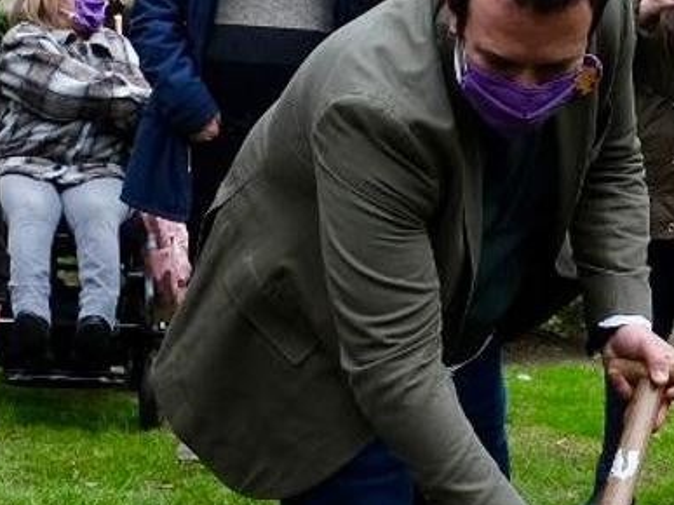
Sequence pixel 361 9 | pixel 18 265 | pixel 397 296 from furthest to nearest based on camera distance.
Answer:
1. pixel 18 265
2. pixel 361 9
3. pixel 397 296

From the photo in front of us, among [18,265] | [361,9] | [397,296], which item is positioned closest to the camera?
[397,296]

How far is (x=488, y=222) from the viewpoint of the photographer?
13.2ft

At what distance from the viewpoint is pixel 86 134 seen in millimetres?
8445

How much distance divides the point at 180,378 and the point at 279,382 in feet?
0.66

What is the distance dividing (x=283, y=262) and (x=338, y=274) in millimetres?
207

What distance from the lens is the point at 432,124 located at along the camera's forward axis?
3616mm

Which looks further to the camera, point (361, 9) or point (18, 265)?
point (18, 265)

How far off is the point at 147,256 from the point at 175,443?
2.12ft

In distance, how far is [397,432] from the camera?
11.9 ft

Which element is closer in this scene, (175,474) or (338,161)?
(338,161)

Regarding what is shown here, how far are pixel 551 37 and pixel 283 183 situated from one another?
0.54 m

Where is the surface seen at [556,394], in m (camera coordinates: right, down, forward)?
(0.79, 0.51, 8.81)

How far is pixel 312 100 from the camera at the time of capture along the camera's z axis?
3.76m

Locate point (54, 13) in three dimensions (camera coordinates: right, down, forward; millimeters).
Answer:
(-977, -830, 8539)

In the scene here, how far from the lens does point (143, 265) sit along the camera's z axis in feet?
27.8

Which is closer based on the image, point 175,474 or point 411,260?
point 411,260

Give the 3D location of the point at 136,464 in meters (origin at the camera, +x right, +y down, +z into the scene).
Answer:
(-0.62, 0.66, 7.64)

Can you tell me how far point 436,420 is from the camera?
11.8 feet

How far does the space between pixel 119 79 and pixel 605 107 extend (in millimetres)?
4396

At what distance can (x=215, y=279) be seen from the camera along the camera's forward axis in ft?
13.0

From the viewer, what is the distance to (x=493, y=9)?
354cm

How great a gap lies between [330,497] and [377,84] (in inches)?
27.1
